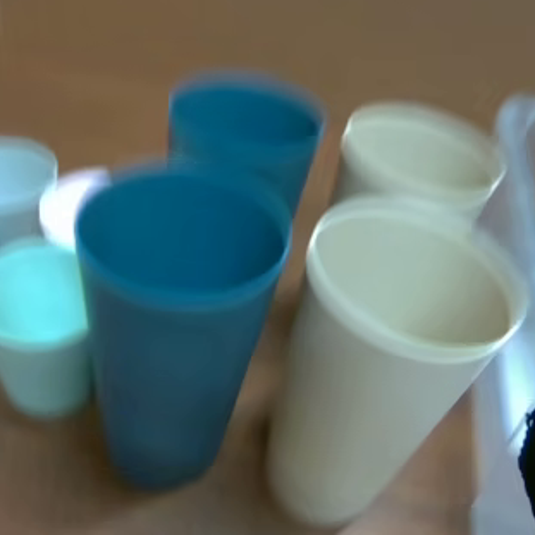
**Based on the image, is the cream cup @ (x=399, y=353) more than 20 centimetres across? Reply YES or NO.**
NO

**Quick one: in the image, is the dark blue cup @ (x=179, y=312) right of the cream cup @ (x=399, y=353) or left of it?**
left

